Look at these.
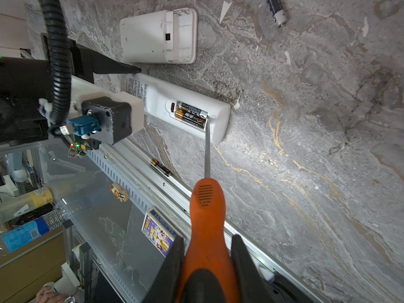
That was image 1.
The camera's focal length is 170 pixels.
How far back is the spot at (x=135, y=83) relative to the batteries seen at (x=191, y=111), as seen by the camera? 0.034 m
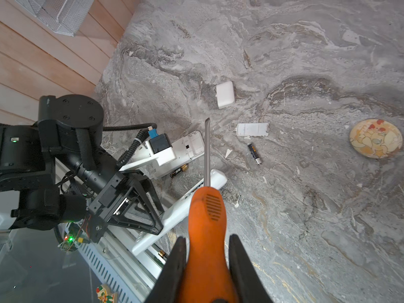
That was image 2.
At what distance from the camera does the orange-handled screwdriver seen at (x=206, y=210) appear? 0.086 m
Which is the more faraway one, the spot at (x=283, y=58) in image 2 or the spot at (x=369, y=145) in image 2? the spot at (x=283, y=58) in image 2
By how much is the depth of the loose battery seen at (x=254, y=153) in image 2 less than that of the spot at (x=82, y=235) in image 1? 0.333 m
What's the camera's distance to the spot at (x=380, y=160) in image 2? 0.239 m
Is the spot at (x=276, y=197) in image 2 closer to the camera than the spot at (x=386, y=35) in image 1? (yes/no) no
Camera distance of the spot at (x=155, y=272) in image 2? 0.340 m
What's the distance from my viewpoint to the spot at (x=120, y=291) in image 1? 0.576 m
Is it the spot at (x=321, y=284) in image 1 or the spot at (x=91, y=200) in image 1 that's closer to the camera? the spot at (x=321, y=284) in image 1
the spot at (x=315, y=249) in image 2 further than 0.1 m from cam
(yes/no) yes
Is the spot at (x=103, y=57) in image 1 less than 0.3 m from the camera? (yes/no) yes
